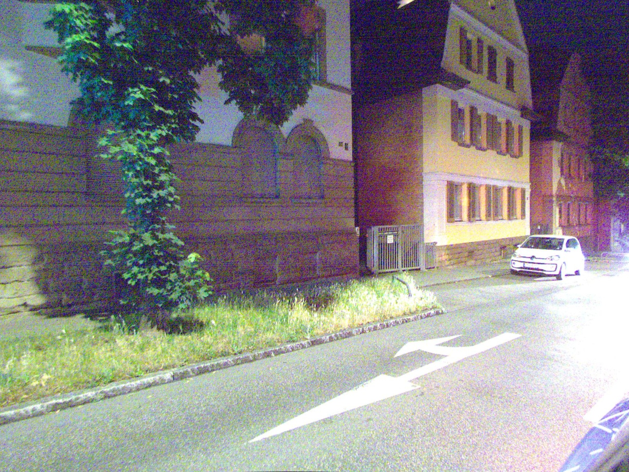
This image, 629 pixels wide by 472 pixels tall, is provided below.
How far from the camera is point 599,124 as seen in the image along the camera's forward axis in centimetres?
2369

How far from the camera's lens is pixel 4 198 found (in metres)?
5.85

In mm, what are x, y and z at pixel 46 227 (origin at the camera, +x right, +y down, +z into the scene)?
(-4451, -139, 6251)

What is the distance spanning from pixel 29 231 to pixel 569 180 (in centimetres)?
2877

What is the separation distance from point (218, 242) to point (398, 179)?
981cm

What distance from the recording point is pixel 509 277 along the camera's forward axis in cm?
1346

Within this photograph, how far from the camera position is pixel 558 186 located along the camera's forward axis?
2402 centimetres

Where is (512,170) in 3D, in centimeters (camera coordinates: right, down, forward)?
(957, -303, 1942)

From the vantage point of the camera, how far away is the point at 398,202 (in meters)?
16.2

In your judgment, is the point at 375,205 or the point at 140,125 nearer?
the point at 140,125

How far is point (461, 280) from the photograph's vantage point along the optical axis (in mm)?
12070

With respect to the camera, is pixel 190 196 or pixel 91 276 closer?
pixel 91 276

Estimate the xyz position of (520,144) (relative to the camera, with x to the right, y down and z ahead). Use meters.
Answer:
(10.27, -4.43, 20.10)

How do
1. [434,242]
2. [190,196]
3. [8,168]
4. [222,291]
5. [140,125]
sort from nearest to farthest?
[140,125], [8,168], [190,196], [222,291], [434,242]

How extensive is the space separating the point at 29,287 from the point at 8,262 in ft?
1.63

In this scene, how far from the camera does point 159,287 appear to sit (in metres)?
4.78

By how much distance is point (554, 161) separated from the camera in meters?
23.9

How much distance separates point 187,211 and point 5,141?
3194mm

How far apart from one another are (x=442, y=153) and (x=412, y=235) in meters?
3.22

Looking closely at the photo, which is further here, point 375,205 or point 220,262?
point 375,205

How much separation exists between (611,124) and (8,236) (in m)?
29.2

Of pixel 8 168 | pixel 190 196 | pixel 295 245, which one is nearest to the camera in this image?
pixel 8 168

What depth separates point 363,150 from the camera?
57.0 feet
